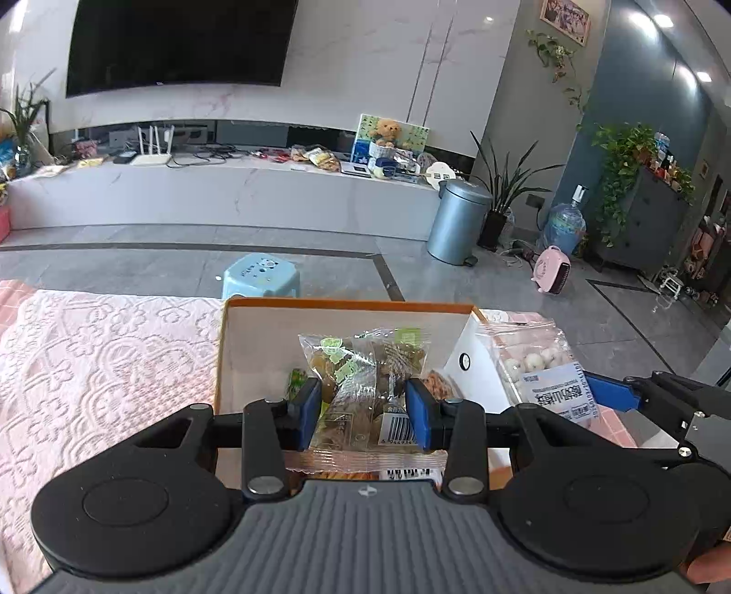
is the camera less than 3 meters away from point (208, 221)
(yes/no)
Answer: yes
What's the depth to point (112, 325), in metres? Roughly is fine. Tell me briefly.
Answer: The depth is 0.4 meters.
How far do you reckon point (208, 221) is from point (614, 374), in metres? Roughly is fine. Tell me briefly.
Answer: That's roughly 2.0 meters.
